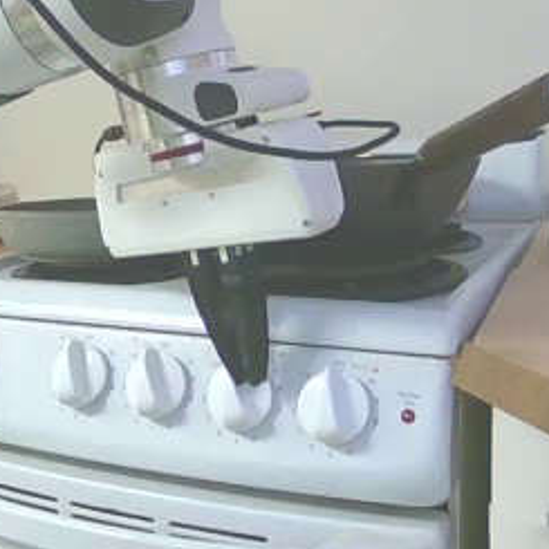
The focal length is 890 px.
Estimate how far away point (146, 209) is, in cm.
62.7
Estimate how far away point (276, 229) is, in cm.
54.8
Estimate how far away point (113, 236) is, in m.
0.659
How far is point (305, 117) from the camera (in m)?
0.549
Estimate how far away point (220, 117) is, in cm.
54.0
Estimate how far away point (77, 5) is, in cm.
47.4
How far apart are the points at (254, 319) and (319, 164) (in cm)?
12.6
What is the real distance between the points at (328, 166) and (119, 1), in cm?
16.2
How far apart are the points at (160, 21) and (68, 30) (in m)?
0.055
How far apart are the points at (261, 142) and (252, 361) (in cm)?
16.0
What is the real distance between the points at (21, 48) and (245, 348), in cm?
24.7
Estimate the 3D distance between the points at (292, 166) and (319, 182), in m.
0.022
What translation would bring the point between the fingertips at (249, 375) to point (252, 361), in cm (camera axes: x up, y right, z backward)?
1.2, 0.1, 1.3
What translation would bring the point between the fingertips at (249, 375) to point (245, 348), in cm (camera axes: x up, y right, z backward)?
2.1, -0.4, 1.9
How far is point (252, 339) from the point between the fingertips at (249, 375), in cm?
3.1
